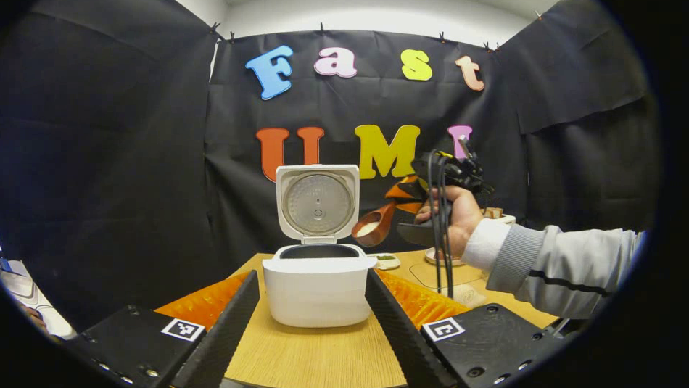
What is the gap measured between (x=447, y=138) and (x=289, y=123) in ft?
2.580

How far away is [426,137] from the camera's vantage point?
1.055 meters

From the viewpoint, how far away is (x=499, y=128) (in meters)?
1.009

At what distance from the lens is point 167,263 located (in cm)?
67.1

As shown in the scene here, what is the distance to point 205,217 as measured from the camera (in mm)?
920

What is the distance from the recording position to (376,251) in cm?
110.5

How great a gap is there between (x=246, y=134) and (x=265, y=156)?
155mm

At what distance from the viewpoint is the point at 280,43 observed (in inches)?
37.05

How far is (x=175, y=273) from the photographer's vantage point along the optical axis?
0.698m

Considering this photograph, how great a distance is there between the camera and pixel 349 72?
38.84 inches

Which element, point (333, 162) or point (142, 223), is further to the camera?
point (333, 162)

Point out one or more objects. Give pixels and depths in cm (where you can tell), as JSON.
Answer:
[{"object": "counter", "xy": [315, 361]}, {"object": "cooker", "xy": [318, 282], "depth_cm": 36.3}, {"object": "spoon", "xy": [374, 227]}]

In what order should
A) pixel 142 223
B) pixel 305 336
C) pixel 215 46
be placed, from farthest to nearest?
pixel 215 46 → pixel 142 223 → pixel 305 336

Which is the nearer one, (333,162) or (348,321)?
(348,321)

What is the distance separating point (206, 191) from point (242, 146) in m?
0.295

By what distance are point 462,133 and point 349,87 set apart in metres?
0.634

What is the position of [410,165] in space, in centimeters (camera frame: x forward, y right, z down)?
(107.1, 31.6, -14.8)

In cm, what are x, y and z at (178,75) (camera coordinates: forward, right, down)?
(65.8, -69.0, -55.3)
